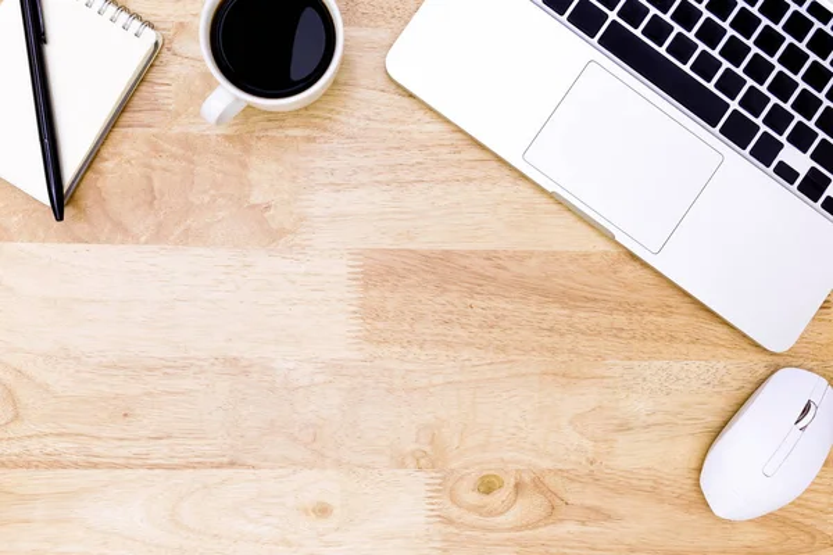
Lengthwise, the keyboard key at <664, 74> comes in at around 0.092 m.
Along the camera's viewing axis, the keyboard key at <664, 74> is 0.710 m out.
